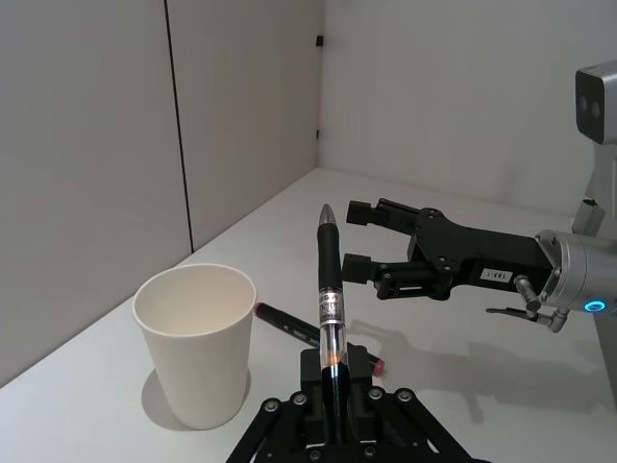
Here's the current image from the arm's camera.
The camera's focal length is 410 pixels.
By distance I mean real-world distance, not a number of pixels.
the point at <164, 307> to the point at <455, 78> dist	63.1 cm.
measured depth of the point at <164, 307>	33.2 cm.
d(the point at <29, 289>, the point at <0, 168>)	11.1 cm.
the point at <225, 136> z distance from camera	58.1 cm.
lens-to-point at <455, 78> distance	71.5 cm.
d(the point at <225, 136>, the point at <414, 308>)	34.5 cm.
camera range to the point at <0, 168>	32.2 cm.
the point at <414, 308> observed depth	49.4 cm.
